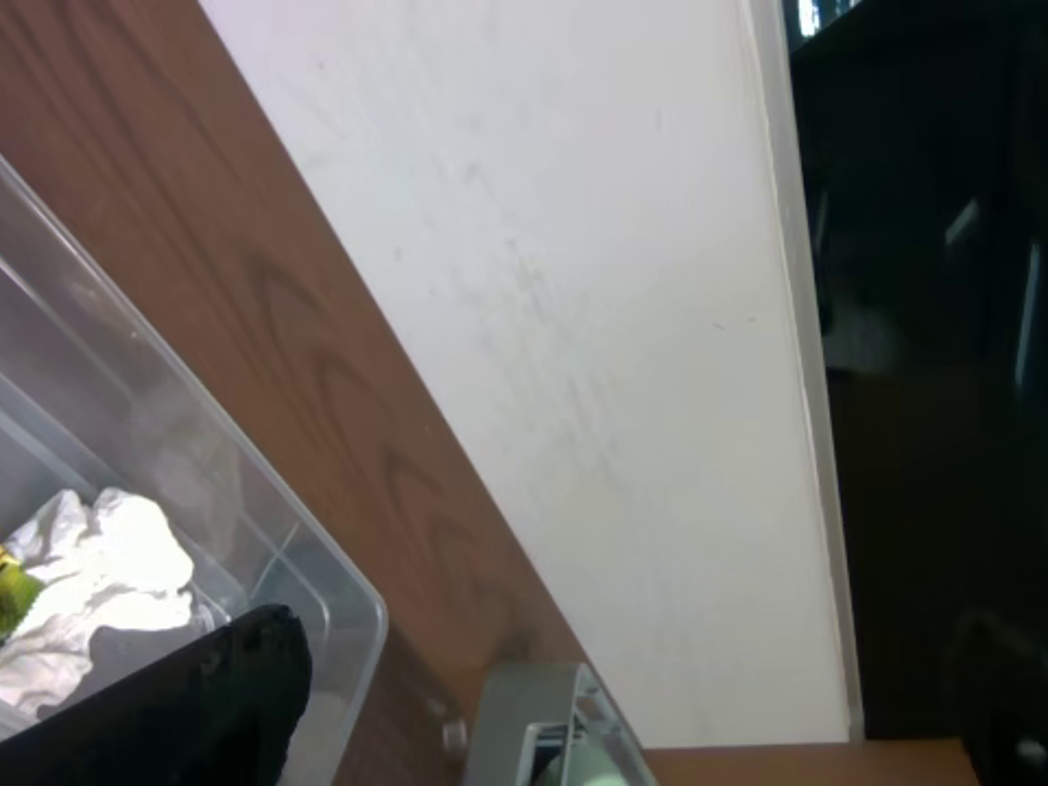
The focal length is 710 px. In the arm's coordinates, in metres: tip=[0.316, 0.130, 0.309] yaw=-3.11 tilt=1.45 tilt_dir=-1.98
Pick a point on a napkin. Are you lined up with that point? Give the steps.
Napkin: at (99, 577)
Spot straight below the gripper: left of the image
Gap right in the image ≈ 0.138 m
Gap up in the image ≈ 0.098 m
Image right, in the arm's axes = (cos(yaw), sin(yaw)) = (cos(-3.11), sin(-3.11)) = (-1.000, -0.032)
Image up, in the arm's axes = (-sin(yaw), cos(yaw)) = (0.032, -1.000)
Move = gap right · image right + gap up · image up = 0.138 · (-1.000, -0.032) + 0.098 · (0.032, -1.000) = (-0.135, -0.102) m
Goal = tip + move = (0.316, 0.130) + (-0.135, -0.102) = (0.181, 0.028) m
Distance to move = √((-0.135)² + (-0.102)²) = 0.169 m
Lined up (within 0.02 m)? 0.169 ≥ 0.02, so no
